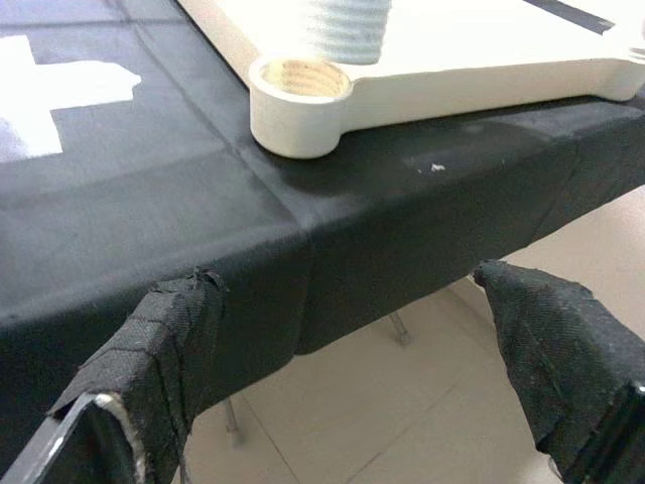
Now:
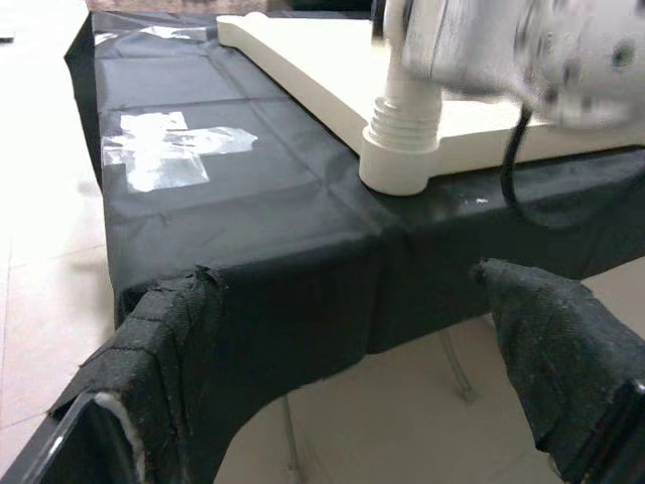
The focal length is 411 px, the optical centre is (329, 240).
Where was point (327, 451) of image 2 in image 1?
[266, 408]
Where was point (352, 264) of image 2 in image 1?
[276, 268]
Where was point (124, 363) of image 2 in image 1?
on the gripper
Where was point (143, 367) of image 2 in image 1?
on the gripper
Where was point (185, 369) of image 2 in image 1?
on the gripper
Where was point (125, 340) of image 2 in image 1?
on the gripper
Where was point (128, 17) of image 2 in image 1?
out of view
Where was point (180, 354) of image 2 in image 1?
on the gripper
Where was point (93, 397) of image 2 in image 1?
on the gripper
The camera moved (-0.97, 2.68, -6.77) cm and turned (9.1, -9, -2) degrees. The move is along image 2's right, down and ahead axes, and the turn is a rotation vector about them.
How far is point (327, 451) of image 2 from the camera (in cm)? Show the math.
In image 1: (266, 408)
Lens distortion: small
With the camera's turn undone = (266, 408) rotated by (-9.1, 9, 2) degrees = (321, 486)
Shift in y = 486 - 451 = 35 px
Pixels from centre = 486 - 240 = 246 px
Depth = (focal length * move down - pixels from centre * move ahead) / shift = (411 * 2.68 - 246 * (-6.77)) / 35 = (1101.48 - (-1665.42)) / 35 = 2766.9 / 35 = 79.1 cm
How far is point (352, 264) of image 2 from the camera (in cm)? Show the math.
In image 1: (276, 268)
Lens distortion: small
With the camera's turn undone = (276, 268) rotated by (-9.1, 9, 2) degrees = (338, 334)
Shift in y = 334 - 264 = 70 px
Pixels from centre = 334 - 240 = 94 px
Depth = (focal length * move down - pixels from centre * move ahead) / shift = (411 * 2.68 - 94 * (-6.77)) / 70 = (1101.48 - (-636.38)) / 70 = 1737.86 / 70 = 24.8 cm
